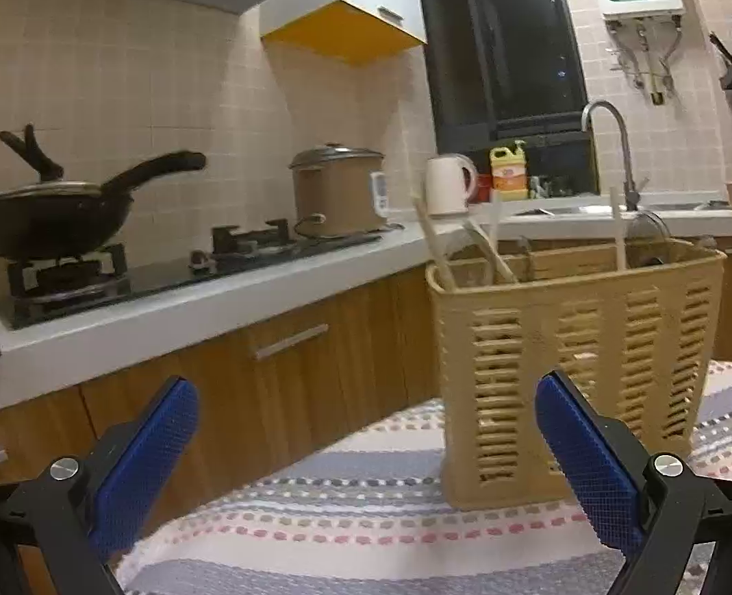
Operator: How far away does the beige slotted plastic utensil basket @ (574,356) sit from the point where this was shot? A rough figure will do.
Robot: Close to 21 cm.
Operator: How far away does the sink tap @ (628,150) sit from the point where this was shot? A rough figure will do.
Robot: Close to 118 cm.
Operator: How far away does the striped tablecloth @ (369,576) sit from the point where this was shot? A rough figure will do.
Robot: Close to 20 cm.
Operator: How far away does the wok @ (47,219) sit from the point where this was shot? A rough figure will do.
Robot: Close to 45 cm.
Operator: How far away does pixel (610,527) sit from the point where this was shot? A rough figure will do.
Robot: Close to 6 cm.
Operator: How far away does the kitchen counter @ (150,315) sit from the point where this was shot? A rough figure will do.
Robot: Close to 40 cm.
